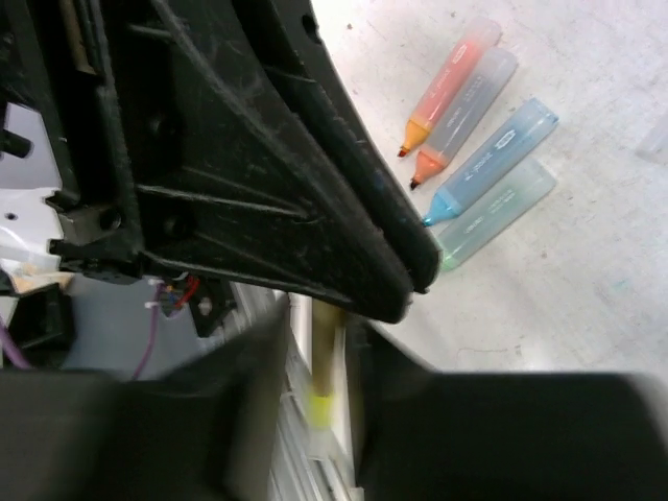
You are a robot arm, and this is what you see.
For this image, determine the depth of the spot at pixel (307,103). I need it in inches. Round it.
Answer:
4 inches
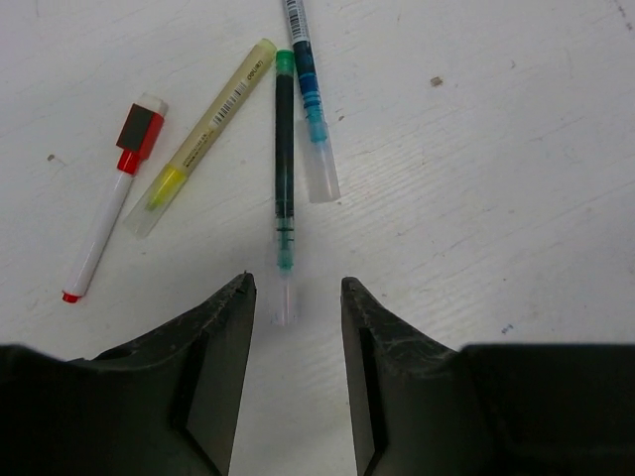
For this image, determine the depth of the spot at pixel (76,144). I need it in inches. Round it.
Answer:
8 inches
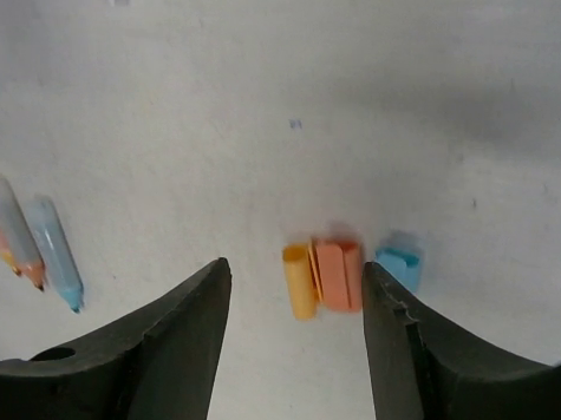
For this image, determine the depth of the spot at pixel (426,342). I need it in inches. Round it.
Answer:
3 inches
